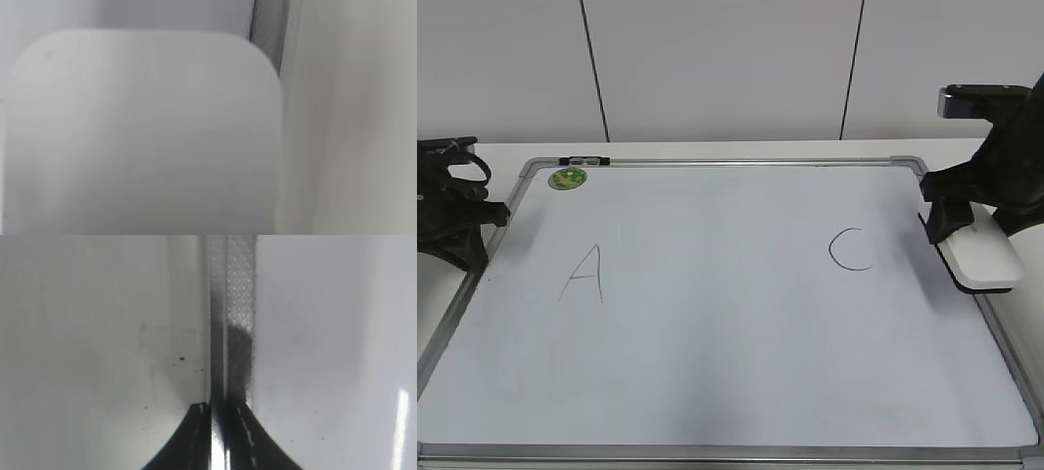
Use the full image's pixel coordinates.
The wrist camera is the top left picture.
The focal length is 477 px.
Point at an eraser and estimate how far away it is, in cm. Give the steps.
Pixel: (141, 229)
Edge pixels: (3, 223), (275, 234)
Size in pixels = √((275 - 3)² + (234 - 223)²) = 272 px
True size ≈ 5.9 cm
Distance from the camera = focal length · true size / size in pixels = 477 · 5.9 / 272 = 10.3 cm
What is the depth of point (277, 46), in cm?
19.6
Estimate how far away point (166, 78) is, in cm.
10.3
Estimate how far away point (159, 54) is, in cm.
10.3
